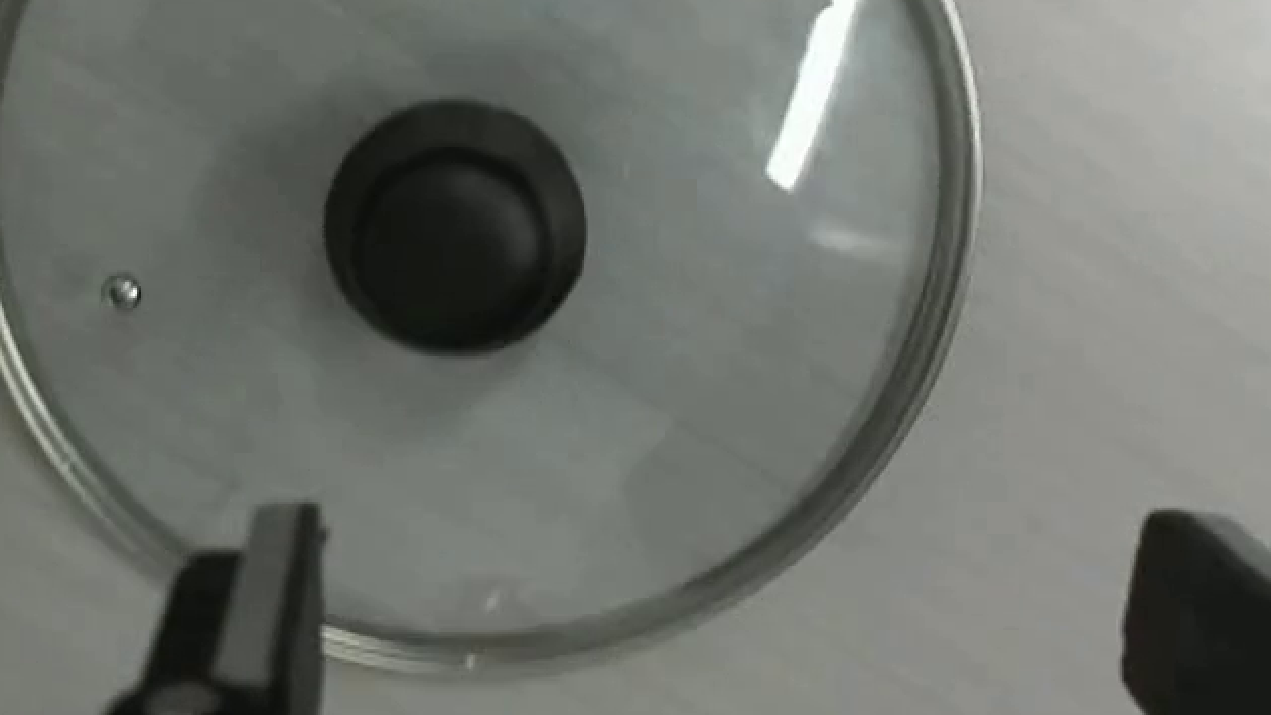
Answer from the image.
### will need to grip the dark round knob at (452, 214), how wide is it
0.059 m

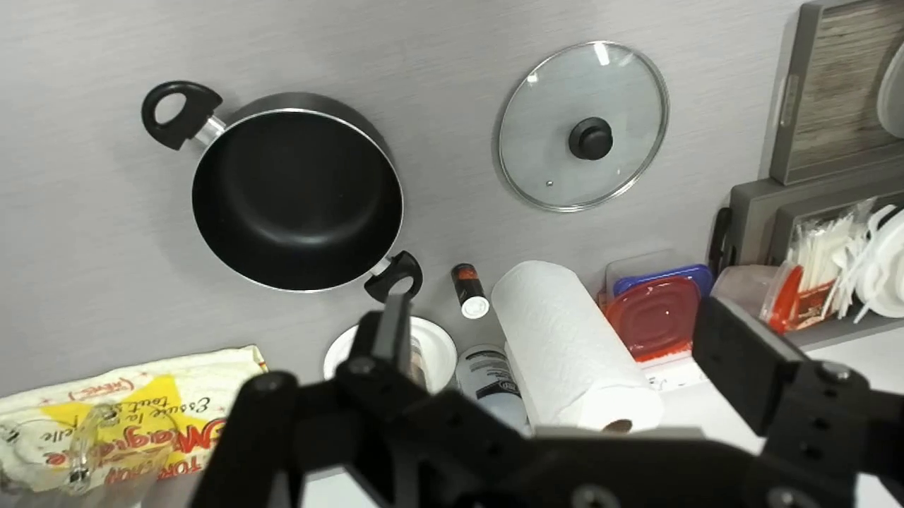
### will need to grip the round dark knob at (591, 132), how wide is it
0.057 m

